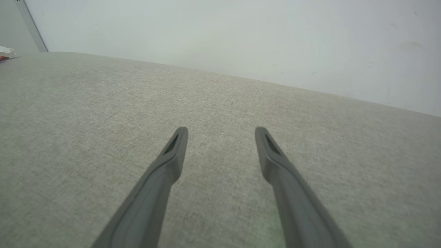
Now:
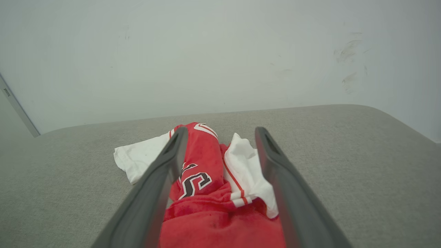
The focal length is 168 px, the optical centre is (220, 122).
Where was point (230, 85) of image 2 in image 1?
[304, 46]
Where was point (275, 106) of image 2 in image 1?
[362, 101]
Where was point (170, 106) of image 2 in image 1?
[201, 56]
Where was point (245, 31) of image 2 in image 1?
out of view
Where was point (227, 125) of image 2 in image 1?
[307, 113]
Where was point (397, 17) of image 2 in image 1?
out of view
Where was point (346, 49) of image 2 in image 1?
out of view
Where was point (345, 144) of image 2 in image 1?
out of view
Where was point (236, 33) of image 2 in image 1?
out of view
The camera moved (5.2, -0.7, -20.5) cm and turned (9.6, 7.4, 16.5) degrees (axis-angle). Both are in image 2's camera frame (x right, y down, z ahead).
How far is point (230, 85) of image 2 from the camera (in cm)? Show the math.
Match in image 1: (304, 46)
Lens distortion: small
Corrected for the turn = (304, 46) rotated by (-9.6, -7.4, -16.5) degrees = (256, 65)
Parallax in x = 256 - 230 = 26 px
Pixels from centre = 256 - 220 = 36 px
Depth = (focal length * move right - pixels from centre * move ahead) / parallax = (168 * 5.2 - 36 * (-20.5)) / 26 = (873.6 - (-738)) / 26 = 1611.6 / 26 = 62.0 cm
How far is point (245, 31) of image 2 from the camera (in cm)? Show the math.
Match in image 1: out of view, so can't triangulate
Estimated depth ≈ 53.0 cm
